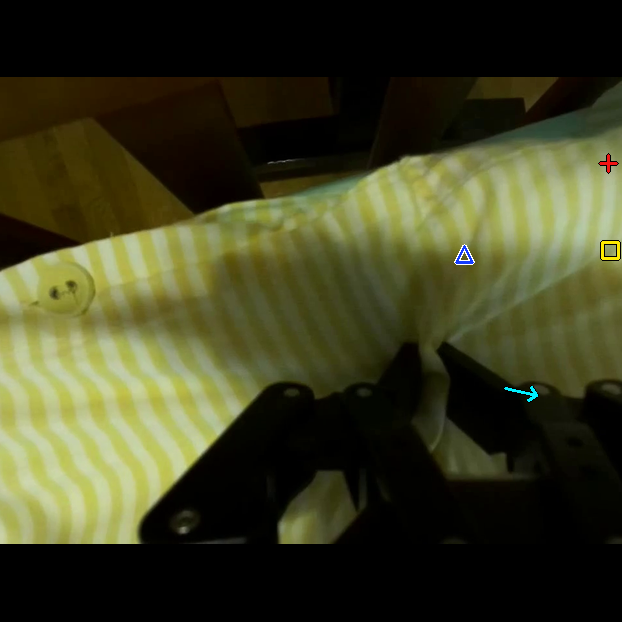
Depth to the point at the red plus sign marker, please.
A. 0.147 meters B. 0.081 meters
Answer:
A. 0.147 meters
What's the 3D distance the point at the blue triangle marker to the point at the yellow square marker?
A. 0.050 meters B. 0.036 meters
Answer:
A. 0.050 meters
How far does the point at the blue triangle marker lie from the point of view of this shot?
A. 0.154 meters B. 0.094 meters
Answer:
A. 0.154 meters
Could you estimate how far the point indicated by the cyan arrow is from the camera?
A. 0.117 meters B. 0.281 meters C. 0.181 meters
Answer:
A. 0.117 meters
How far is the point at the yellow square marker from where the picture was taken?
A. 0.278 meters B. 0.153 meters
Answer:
B. 0.153 meters
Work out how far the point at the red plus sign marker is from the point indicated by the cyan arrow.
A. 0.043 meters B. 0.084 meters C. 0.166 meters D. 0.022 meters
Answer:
B. 0.084 meters
